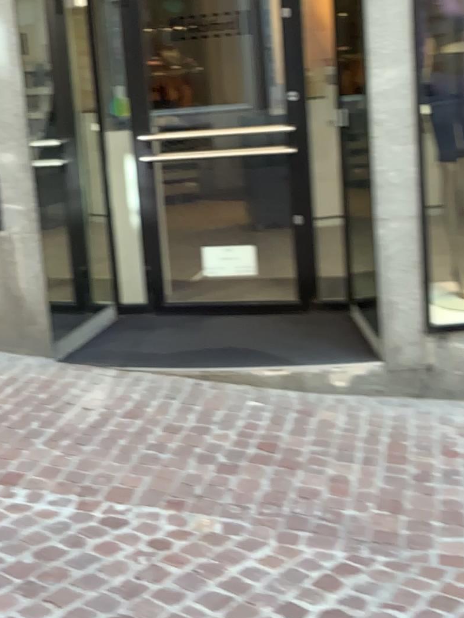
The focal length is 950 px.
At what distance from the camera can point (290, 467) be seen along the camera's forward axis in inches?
150

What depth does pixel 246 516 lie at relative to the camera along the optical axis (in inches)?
135

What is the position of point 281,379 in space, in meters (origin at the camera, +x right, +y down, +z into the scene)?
(0.24, 0.33, 4.58)

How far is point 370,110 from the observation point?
4344mm

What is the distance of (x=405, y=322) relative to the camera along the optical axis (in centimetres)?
454

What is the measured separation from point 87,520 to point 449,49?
286cm

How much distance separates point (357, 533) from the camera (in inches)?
132

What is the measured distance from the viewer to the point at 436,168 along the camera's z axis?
182 inches

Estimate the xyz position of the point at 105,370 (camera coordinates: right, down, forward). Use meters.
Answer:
(-0.62, 0.30, 4.69)

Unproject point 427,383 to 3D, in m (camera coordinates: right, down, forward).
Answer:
(0.92, 0.35, 4.59)

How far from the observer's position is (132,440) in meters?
3.99

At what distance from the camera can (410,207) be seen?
4369mm

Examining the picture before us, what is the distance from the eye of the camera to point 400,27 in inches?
165
